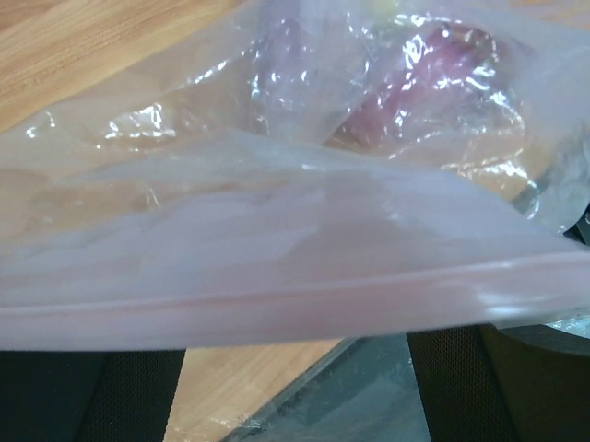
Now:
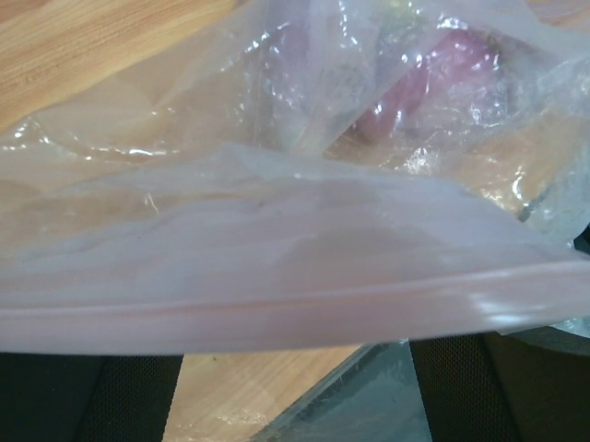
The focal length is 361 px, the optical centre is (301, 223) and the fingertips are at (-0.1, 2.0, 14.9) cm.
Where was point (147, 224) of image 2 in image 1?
[154, 215]
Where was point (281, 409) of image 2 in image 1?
[270, 397]
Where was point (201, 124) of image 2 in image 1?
[199, 121]
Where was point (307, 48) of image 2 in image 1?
[299, 49]
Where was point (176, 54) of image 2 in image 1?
[174, 55]
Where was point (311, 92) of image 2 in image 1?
[302, 91]
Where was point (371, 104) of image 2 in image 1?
[361, 102]
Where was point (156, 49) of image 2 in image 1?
[155, 50]
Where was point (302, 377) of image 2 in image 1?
[290, 367]
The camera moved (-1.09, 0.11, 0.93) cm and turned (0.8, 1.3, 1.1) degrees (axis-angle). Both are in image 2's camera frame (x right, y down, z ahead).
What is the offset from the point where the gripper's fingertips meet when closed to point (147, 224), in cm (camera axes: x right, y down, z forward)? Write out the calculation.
Same point in image 1: (154, 215)
Lens distortion: small
Without the rotation = (154, 215) rotated by (-0.8, -1.3, -1.1) degrees = (144, 223)
Parallax in x = 144 - 147 = -3 px, too small to triangulate
Depth ≈ 19.4 cm
Right of the camera = (x - centre x) * depth / focal length = (147 - 301) * 19.4 / 361 = -8.3 cm
Down from the camera = (y - centre y) * depth / focal length = (224 - 223) * 19.4 / 361 = 0.1 cm
From the fingertips = (right, down, depth) - fingertips = (-8.3, 0.1, 19.4) - (-0.1, 2.0, 14.9) = (-8.2, -1.9, 4.5) cm
If I closed now, would that point be between the fingertips? no
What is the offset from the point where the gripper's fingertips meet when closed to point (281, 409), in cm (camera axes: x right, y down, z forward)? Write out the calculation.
Same point in image 1: (270, 397)
Lens distortion: small
Without the rotation = (270, 397) rotated by (-0.8, -1.3, -1.1) degrees = (265, 404)
Parallax in x = 265 - 281 = -16 px
Pixels from centre = 265 - 301 = -36 px
Depth = (focal length * move right - pixels from centre * move ahead) / parallax = (361 * (-1.09) - (-36) * 0.93) / (-16) = (-393.49 - (-33.48)) / (-16) = -360.01 / (-16) = 22.5 cm
Right of the camera = (x - centre x) * depth / focal length = (281 - 301) * 22.5 / 361 = -1.2 cm
Down from the camera = (y - centre y) * depth / focal length = (409 - 223) * 22.5 / 361 = 11.6 cm
From the fingertips = (right, down, depth) - fingertips = (-1.2, 11.6, 22.5) - (-0.1, 2.0, 14.9) = (-1.1, 9.6, 7.6) cm
If I closed now, would that point be between the fingertips? no
